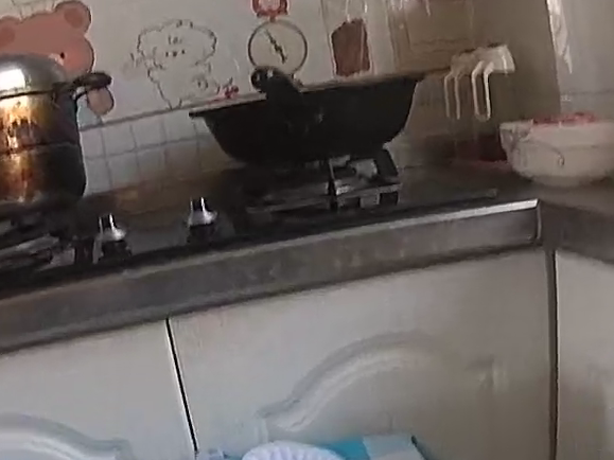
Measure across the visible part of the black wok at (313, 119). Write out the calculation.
True span ≈ 27.5 cm
Edges: (194, 116), (406, 123)
Span in pixels = √((406 − 194)² + (123 − 116)²) = 212 px
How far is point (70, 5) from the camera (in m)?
0.971
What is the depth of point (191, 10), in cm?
101.3
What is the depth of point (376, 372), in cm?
67.5
